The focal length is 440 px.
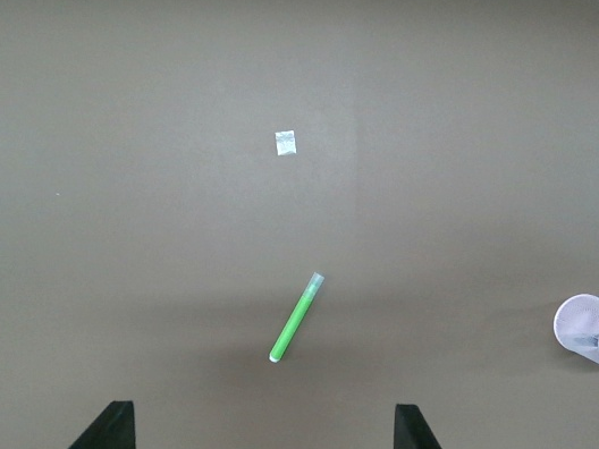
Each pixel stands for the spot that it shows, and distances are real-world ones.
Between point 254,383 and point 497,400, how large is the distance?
1.108 ft

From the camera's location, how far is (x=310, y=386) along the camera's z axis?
1.932 ft

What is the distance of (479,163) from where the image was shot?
581 mm

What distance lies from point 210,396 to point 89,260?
24.3 centimetres

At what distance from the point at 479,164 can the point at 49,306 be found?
1.959ft

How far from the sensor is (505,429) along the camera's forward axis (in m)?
0.60

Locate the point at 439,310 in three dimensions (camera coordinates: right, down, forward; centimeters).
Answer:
(18.9, 11.6, 59.0)

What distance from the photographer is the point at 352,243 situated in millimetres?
581

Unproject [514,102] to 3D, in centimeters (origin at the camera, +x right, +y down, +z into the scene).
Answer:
(27.9, -15.8, 57.8)

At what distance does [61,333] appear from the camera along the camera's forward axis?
573 mm

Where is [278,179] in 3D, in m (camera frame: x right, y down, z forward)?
(-0.027, -0.057, 0.573)

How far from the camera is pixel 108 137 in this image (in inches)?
22.12

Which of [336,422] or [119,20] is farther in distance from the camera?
[336,422]

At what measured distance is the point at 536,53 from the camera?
0.58m

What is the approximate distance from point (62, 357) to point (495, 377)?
59.0 centimetres

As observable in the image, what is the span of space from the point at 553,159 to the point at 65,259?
25.77 inches

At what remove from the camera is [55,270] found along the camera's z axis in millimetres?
568

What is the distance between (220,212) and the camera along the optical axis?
57.2 centimetres

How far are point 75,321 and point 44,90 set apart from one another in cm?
30.0
